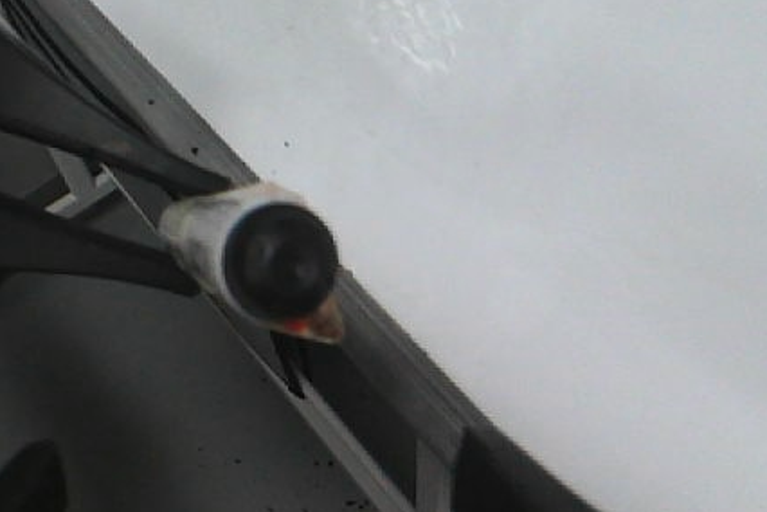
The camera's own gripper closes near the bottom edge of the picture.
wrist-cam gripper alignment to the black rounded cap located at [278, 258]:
right: 0.1 inches, up: 1.1 inches
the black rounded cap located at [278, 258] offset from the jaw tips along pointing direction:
0.7 inches
